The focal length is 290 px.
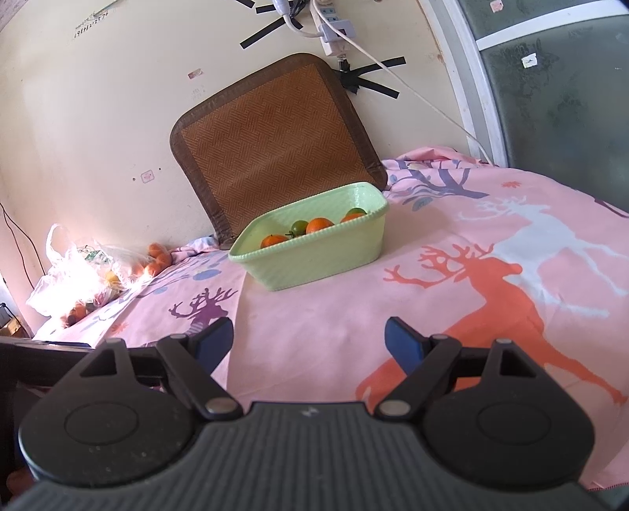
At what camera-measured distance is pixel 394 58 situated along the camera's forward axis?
51.8 centimetres

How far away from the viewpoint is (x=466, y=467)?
3.6 centimetres

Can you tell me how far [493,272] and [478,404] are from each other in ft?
0.589

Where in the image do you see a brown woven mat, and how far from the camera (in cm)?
(271, 145), 56.2 cm

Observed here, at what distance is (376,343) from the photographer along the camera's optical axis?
0.187 m

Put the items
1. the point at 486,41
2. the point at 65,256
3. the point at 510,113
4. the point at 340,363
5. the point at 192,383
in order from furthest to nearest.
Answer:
the point at 65,256, the point at 510,113, the point at 486,41, the point at 340,363, the point at 192,383

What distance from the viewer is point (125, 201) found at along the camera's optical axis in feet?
1.969

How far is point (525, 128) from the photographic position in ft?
1.311

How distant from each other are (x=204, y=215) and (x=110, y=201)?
0.848 ft

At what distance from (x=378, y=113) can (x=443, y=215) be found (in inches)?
13.73

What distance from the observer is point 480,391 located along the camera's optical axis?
57 mm

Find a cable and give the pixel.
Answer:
[412, 90]

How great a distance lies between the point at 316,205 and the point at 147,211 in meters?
0.440

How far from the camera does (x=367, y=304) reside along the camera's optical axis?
22.7 centimetres

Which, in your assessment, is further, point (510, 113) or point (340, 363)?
point (510, 113)

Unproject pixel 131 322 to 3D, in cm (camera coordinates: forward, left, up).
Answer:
(35.6, 25.0, -10.0)

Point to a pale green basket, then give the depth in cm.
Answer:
[315,263], 27.5 cm

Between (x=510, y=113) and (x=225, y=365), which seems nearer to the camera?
(x=225, y=365)

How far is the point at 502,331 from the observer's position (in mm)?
149

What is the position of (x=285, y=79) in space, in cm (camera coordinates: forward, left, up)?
(51.5, 4.2, 34.5)
